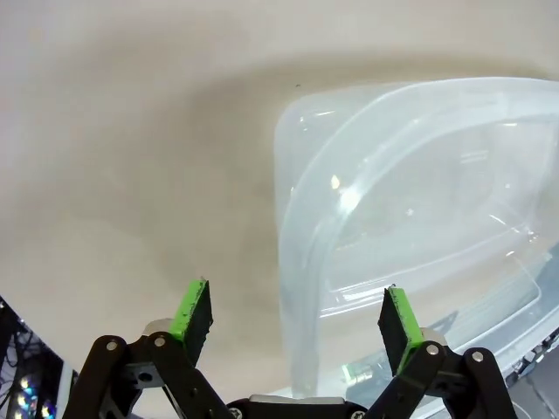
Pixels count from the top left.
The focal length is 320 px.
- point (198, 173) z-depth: 155 millimetres
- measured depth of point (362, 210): 193 millimetres
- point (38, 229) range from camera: 144 millimetres
